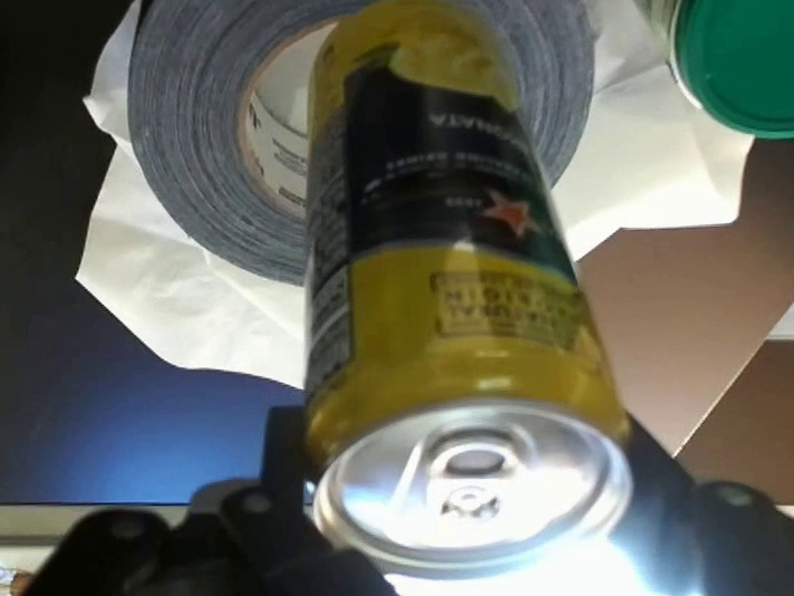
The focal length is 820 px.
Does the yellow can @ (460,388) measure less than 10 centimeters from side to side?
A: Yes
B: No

A

